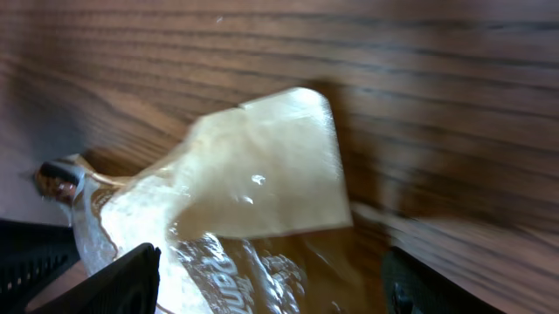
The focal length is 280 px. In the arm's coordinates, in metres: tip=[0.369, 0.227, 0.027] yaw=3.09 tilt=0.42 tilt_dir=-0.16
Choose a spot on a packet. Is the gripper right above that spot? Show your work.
Packet: at (238, 205)
Spot straight below the gripper: (306, 213)
Offset right in the image ≈ -0.030 m
Offset up in the image ≈ -0.001 m
Image right, in the arm's axes = (cos(yaw), sin(yaw)) = (cos(3.09), sin(3.09)) = (-0.999, 0.052)
Image up, in the arm's axes = (-sin(yaw), cos(yaw)) = (-0.052, -0.999)
Move = offset right * image right + offset up * image up = -0.030 * (-0.999, 0.052) + (-0.001) * (-0.052, -0.999) = (0.030, -0.001) m
Goal = tip + move = (0.369, 0.227) + (0.030, -0.001) = (0.399, 0.226) m
Distance to move = sqrt(0.030^2 + (-0.001)^2) = 0.030 m
Lined up (within 0.02 m)? 0.030 >= 0.02, so no
